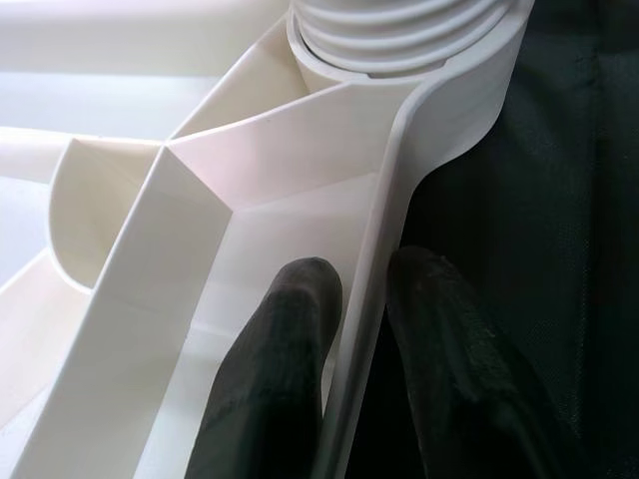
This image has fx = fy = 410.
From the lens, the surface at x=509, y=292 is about 12.4 cm away.
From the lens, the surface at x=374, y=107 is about 11.2 cm away.
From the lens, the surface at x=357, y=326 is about 7.9 cm away.
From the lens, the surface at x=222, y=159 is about 13.7 cm away.
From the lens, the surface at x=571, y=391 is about 11.0 cm away.
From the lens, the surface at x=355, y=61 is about 10.8 cm away.
